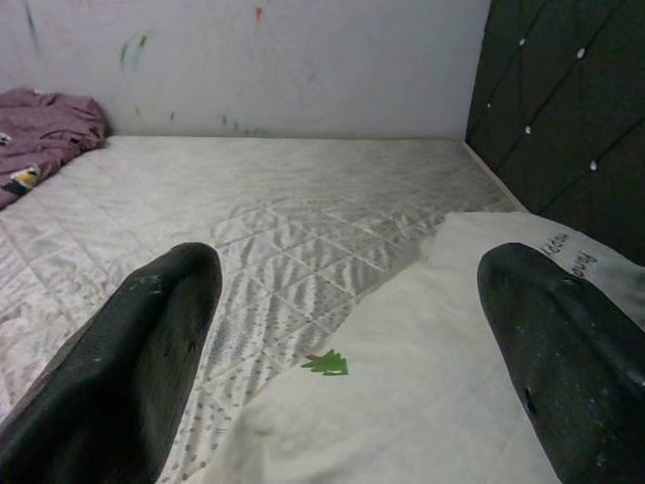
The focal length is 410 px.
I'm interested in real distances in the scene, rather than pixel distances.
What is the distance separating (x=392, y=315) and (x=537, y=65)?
0.78 m

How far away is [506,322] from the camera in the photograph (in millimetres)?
90

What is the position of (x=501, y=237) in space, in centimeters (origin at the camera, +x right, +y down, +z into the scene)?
(24.5, -0.5, 56.5)

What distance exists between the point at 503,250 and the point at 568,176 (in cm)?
82.9

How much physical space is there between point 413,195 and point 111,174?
817 millimetres

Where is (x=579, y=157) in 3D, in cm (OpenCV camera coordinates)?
(47.8, -15.5, 76.0)

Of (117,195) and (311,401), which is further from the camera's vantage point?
(117,195)

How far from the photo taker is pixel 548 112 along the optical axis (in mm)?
866

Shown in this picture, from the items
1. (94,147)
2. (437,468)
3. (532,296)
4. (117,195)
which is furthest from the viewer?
(94,147)

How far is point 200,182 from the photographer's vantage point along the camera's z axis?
1083mm

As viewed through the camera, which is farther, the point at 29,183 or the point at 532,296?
the point at 29,183

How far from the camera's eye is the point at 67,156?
1192 millimetres

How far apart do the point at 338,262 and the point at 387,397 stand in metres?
0.43

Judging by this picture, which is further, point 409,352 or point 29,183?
point 29,183

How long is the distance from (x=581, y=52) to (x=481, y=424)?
0.75m

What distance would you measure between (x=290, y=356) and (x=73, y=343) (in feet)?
1.77

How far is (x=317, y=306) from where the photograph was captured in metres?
0.67

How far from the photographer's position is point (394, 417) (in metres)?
0.34

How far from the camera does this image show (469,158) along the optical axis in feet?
4.03

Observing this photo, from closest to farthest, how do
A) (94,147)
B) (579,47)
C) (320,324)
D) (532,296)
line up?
(532,296) < (320,324) < (579,47) < (94,147)

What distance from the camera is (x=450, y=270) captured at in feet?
1.64

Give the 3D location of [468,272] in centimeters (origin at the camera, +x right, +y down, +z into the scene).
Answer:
(17.2, 3.8, 48.8)

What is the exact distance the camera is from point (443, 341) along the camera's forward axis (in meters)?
0.39
